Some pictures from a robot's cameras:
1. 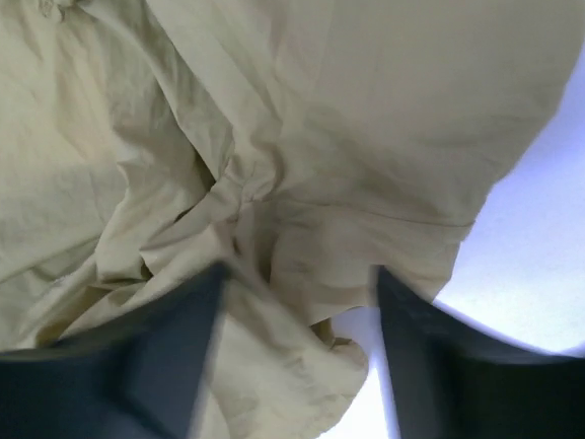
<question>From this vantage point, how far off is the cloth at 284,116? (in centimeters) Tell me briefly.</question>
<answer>Approximately 17 centimetres.</answer>
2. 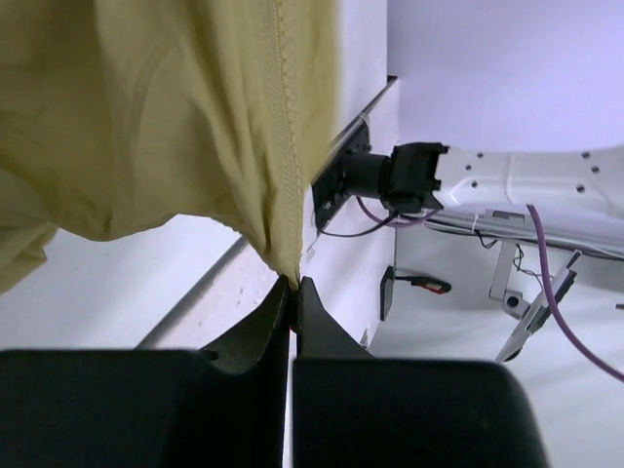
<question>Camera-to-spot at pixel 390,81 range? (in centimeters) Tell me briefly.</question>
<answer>Somewhere near 70 centimetres.</answer>
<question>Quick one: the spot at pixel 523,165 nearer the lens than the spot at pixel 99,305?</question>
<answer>No.</answer>
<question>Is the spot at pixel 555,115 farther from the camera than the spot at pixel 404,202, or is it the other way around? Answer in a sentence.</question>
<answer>The spot at pixel 555,115 is further.</answer>
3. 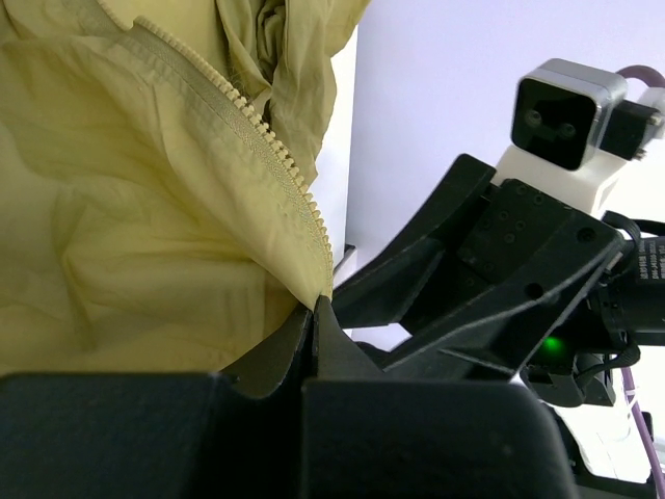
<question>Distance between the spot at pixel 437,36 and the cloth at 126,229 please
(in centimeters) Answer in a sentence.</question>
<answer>I get 59 centimetres.</answer>
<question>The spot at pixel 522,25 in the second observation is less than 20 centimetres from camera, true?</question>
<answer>No.</answer>
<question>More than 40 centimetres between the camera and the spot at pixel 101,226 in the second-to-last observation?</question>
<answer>No.</answer>
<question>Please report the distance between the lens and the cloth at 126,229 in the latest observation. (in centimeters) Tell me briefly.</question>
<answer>Maybe 15 centimetres.</answer>
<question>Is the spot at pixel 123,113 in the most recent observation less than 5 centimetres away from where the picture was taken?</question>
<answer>No.</answer>
